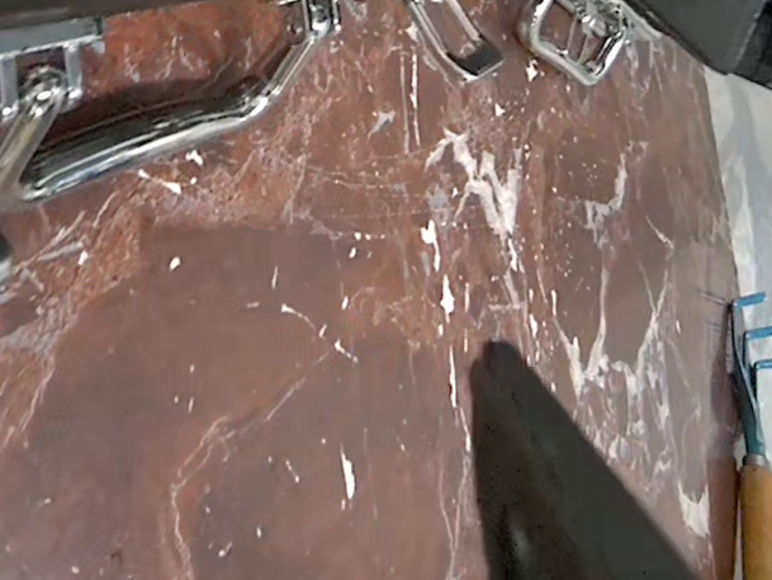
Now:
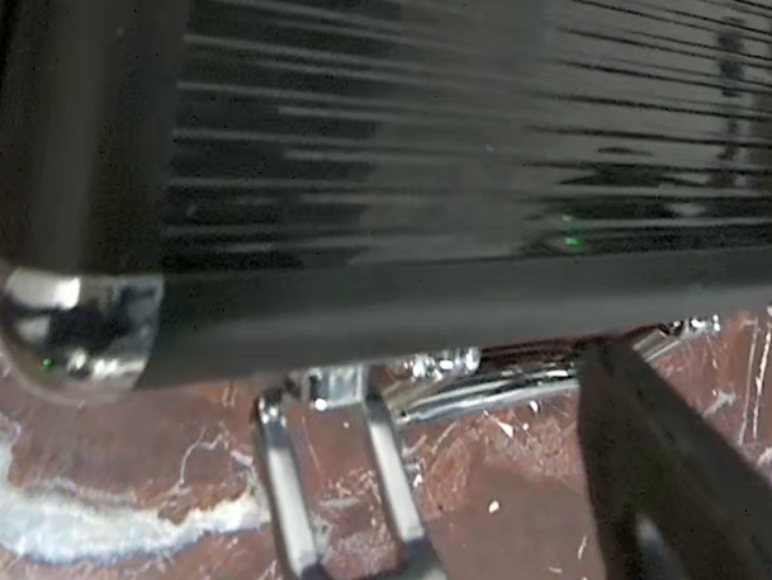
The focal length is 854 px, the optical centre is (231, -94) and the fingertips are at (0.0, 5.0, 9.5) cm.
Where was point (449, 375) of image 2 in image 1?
[51, 110]
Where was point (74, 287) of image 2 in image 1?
out of view
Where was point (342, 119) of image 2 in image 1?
out of view
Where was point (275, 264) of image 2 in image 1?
out of view
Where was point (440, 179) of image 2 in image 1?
out of view
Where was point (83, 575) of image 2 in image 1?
out of view
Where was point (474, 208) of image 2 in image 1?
out of view
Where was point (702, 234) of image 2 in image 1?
out of view
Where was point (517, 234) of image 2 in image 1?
out of view
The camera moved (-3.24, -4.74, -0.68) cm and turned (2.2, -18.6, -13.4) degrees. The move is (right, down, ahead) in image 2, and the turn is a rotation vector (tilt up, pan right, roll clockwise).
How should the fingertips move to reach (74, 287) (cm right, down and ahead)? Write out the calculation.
Same point in image 1: out of view, so can't triangulate
Depth by eye ≈ 9.0 cm
Right of the camera ≈ -1.7 cm
Down from the camera ≈ 3.7 cm
From the fingertips = (right, down, depth) - fingertips = (-1.7, 3.7, 9.0) - (0.0, 5.0, 9.5) = (-1.7, -1.3, -0.5) cm
Between the fingers? maybe
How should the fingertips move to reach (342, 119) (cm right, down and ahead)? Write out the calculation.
Same point in image 1: out of view, so can't triangulate
Depth by eye ≈ 11.1 cm
Right of the camera ≈ 1.4 cm
Down from the camera ≈ 2.6 cm
From the fingertips = (right, down, depth) - fingertips = (1.4, 2.6, 11.1) - (0.0, 5.0, 9.5) = (1.4, -2.4, 1.6) cm
Between the fingers? no
